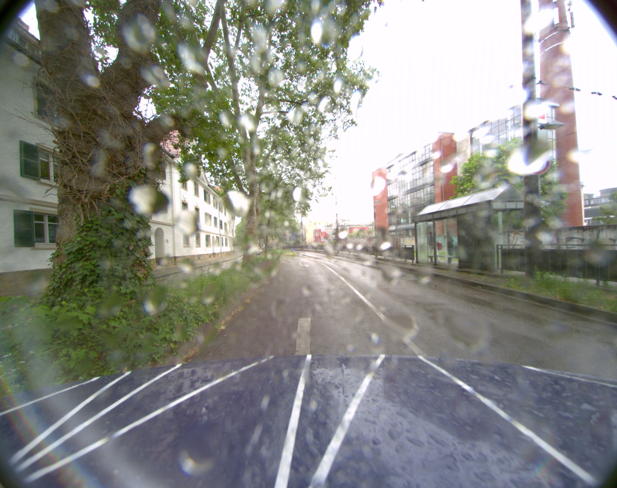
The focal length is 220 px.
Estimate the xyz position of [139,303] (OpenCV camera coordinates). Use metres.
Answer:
(-2.52, 0.85, 3.21)

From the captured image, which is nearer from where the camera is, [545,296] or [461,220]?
[545,296]

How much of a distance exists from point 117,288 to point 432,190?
43323 millimetres

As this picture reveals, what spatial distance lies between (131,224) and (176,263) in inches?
764

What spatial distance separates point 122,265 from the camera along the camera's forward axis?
3.08 metres

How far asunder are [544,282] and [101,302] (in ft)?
29.3

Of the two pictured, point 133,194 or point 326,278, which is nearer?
point 133,194

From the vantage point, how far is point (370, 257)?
18.0 metres

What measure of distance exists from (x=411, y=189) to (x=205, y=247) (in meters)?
35.4

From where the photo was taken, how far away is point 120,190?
10.1 ft

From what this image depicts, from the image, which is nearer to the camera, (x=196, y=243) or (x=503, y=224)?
(x=503, y=224)

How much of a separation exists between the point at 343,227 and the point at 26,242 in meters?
72.6

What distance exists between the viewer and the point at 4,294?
27.5 feet

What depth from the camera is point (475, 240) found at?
825cm

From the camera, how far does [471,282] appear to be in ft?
24.8

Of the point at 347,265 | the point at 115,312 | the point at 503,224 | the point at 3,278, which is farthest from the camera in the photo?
the point at 347,265

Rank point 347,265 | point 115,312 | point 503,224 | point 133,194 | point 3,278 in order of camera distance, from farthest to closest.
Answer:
point 347,265
point 3,278
point 503,224
point 133,194
point 115,312

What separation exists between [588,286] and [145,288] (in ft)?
28.4

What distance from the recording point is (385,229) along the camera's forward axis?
4741cm

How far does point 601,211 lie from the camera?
107ft

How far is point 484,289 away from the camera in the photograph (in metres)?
6.64

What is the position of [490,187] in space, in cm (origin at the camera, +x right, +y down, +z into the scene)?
(1989, -646, 2388)

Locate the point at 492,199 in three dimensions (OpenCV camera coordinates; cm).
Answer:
(673, -173, 797)
